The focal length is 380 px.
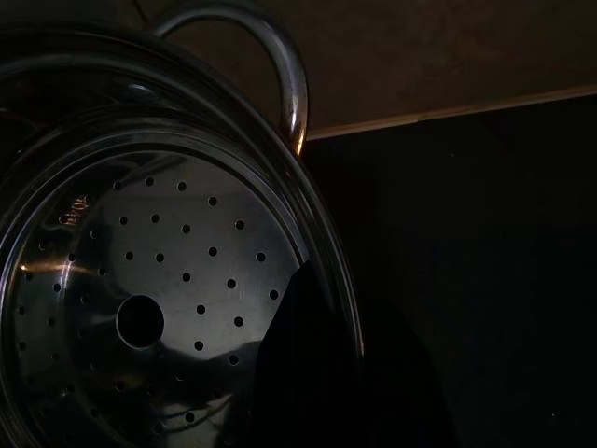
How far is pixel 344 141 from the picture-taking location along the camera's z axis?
587mm

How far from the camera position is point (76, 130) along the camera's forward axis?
0.558ft

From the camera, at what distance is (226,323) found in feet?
0.56

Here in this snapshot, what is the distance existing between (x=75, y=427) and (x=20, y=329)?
0.06 metres

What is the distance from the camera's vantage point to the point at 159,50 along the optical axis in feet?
0.31

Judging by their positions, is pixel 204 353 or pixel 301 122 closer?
pixel 301 122

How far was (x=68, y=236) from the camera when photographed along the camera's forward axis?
192 millimetres

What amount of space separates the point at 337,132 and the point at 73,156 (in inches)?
17.50

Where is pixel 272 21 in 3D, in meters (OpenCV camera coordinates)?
(-0.007, -0.057, 0.110)

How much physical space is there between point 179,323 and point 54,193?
0.297ft

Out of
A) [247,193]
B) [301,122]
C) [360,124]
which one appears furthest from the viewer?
[360,124]

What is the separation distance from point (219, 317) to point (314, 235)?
112 mm

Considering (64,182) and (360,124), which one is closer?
(64,182)

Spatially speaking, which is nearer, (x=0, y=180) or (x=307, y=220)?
(x=307, y=220)

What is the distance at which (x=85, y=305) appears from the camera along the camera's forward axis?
0.19 meters

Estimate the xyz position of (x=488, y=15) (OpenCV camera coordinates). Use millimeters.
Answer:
(206, -219, 409)

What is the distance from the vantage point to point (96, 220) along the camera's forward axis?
0.620ft

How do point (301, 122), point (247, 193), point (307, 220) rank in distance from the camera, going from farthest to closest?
point (247, 193) → point (301, 122) → point (307, 220)

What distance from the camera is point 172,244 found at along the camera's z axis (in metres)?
0.18

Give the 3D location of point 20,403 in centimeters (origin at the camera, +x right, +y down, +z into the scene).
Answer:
(-13.2, 8.9, 17.9)

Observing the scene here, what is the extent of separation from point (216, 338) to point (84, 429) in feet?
0.26

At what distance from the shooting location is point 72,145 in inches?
6.93

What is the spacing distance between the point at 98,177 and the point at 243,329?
0.10 metres
